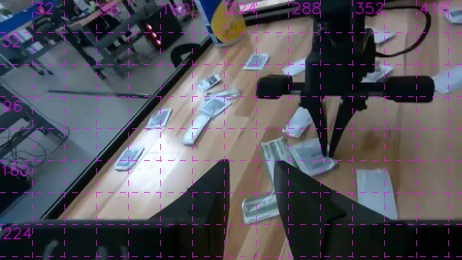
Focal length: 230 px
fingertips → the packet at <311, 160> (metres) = 0.228
